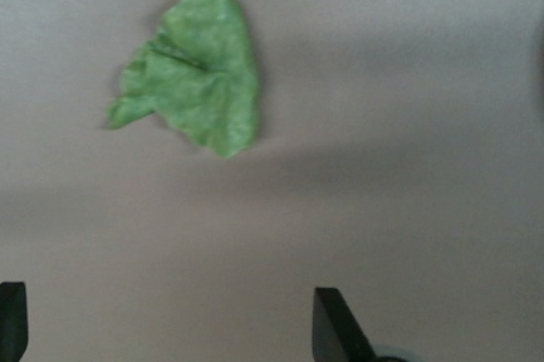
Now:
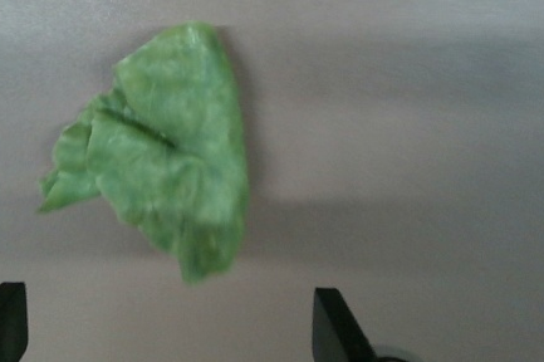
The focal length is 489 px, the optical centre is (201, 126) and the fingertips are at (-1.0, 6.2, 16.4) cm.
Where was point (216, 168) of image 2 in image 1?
[238, 77]
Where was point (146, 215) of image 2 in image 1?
[189, 119]
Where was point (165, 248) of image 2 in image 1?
[203, 143]
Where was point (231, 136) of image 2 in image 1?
[246, 55]
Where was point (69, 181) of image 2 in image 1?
[130, 104]
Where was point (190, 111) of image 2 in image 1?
[216, 41]
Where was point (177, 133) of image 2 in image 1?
[208, 59]
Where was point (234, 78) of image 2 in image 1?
[244, 19]
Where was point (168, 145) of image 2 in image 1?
[201, 69]
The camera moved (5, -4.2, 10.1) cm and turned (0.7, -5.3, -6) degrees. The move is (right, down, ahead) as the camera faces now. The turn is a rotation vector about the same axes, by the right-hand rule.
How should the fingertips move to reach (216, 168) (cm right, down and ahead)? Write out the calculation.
Match in image 1: (238, 77)
Lens distortion: small
Corrected for the turn = (238, 77) rotated by (-0.7, 5.3, 6) degrees = (288, 89)
Disparity in y = 89 - 168 = -79 px
Pixels from centre = 89 - 126 = -37 px
Depth = (focal length * move down - pixels from centre * move ahead) / disparity = (489 * (-4.2) - (-37) * 10.1) / (-79) = (-2053.8 - (-373.7)) / (-79) = -1680.1 / (-79) = 21.3 cm
Right of the camera = (x - centre x) * depth / focal length = (216 - 201) * 21.3 / 489 = 0.7 cm
Down from the camera = (y - centre y) * depth / focal length = (168 - 126) * 21.3 / 489 = 1.8 cm
From the fingertips = (right, down, depth) - fingertips = (0.7, 1.8, 21.3) - (-1.0, 6.2, 16.4) = (1.7, -4.4, 4.9) cm
Between the fingers? no
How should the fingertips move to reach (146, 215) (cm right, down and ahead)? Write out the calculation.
Match in image 1: (189, 119)
Lens distortion: small
Corrected for the turn = (189, 119) rotated by (-0.7, 5.3, 6) degrees = (235, 126)
Disparity in x = 235 - 146 = 89 px
Pixels from centre = 235 - 201 = 34 px
Depth = (focal length * move right - pixels from centre * move ahead) / disparity = (489 * 5 - 34 * 10.1) / 89 = (2445 - 343.4) / 89 = 2101.6 / 89 = 23.6 cm
Right of the camera = (x - centre x) * depth / focal length = (146 - 201) * 23.6 / 489 = -2.7 cm
Down from the camera = (y - centre y) * depth / focal length = (215 - 126) * 23.6 / 489 = 4.3 cm
From the fingertips = (right, down, depth) - fingertips = (-2.7, 4.3, 23.6) - (-1.0, 6.2, 16.4) = (-1.7, -1.9, 7.2) cm
Between the fingers? no
